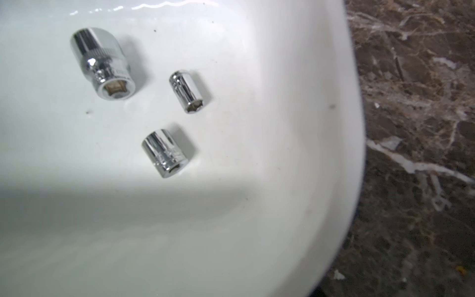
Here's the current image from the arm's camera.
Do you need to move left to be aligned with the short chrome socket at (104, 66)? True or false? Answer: true
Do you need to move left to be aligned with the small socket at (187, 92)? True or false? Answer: true
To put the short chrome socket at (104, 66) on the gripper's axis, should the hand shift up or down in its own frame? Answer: up
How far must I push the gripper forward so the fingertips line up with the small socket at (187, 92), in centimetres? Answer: 4.1 centimetres
